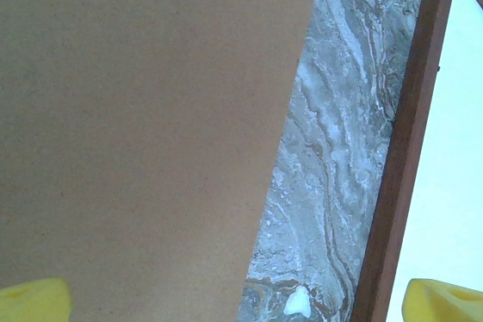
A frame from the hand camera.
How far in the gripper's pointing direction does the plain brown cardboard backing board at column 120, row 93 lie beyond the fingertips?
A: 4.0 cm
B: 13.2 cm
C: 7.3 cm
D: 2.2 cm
C
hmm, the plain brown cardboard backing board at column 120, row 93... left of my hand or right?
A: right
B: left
B
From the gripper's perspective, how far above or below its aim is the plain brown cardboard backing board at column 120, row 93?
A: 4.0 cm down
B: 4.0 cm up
B
